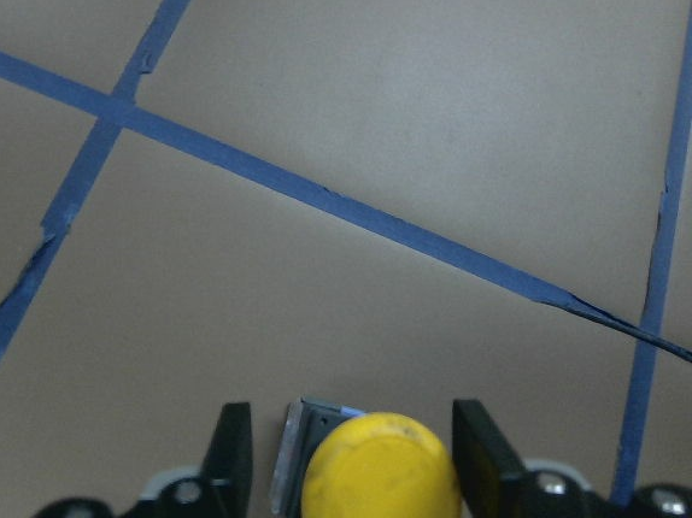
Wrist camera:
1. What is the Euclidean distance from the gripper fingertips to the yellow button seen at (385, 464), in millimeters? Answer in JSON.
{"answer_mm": 35}
